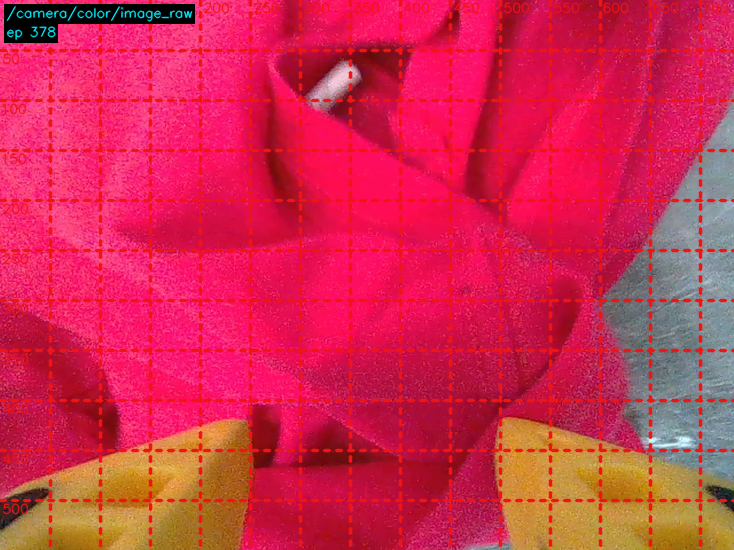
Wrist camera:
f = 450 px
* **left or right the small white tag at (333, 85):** left
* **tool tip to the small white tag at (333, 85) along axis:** 75 mm
